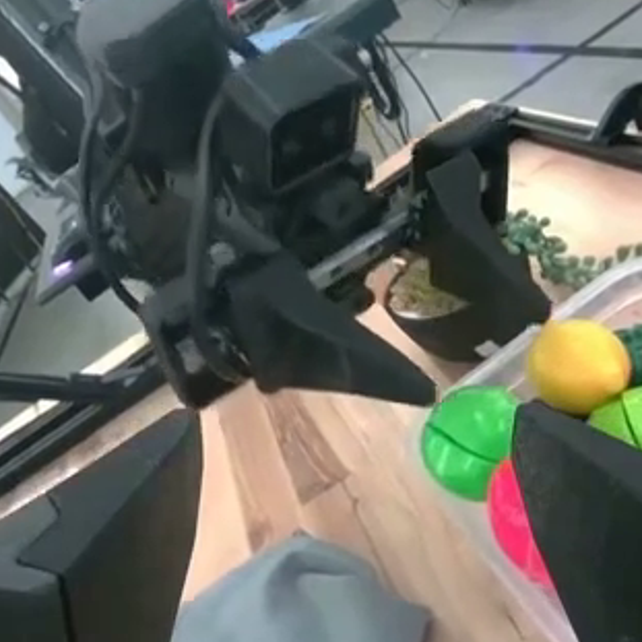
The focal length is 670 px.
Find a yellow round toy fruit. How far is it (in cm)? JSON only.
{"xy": [579, 364], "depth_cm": 29.4}
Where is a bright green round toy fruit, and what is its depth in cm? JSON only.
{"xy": [469, 440], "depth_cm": 27.6}
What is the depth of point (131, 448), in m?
0.088
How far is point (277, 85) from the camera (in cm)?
24.6
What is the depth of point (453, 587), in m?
0.341
